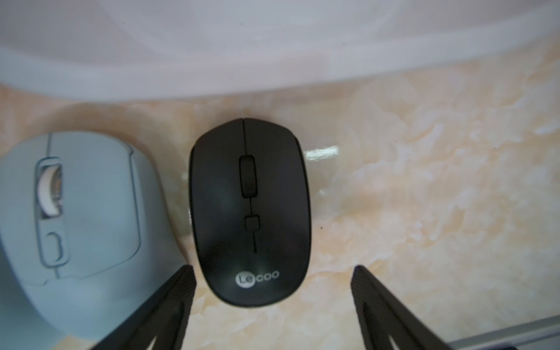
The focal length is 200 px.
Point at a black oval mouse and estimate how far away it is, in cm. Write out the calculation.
Position in the image: (248, 179)
Opposite edges: (242, 119), (258, 306)
Size in pixels = √((258 - 242)² + (306 - 119)²) = 188 px
True size ≈ 8.4 cm
Depth = focal length × true size / size in pixels = 200 × 8.4 / 188 = 8.9 cm
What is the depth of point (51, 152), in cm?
7.5
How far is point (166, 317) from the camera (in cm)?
7.2
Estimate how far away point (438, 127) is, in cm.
11.6
